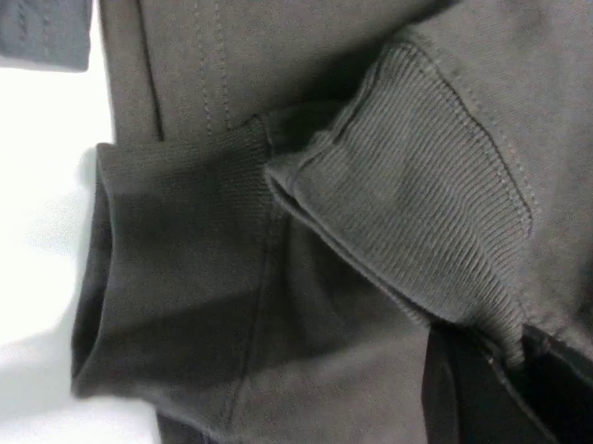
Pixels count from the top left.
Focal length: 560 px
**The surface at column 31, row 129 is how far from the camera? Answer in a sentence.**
The surface at column 31, row 129 has a depth from the camera of 172mm.

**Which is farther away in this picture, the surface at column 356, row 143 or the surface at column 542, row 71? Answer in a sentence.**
Comparing the surface at column 542, row 71 and the surface at column 356, row 143, the more distant object is the surface at column 542, row 71.

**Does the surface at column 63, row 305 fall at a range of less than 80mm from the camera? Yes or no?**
no

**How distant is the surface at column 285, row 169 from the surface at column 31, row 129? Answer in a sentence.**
Going straight from the surface at column 31, row 129 to the surface at column 285, row 169 covers 98mm.

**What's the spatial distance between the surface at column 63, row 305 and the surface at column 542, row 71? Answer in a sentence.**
The segment joining the surface at column 63, row 305 and the surface at column 542, row 71 has a length of 184mm.

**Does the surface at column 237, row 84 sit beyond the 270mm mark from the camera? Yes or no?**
no

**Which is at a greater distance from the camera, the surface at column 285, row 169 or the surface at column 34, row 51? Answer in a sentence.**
From the camera's viewpoint, the farther of the surface at column 285, row 169 and the surface at column 34, row 51 is the surface at column 34, row 51.

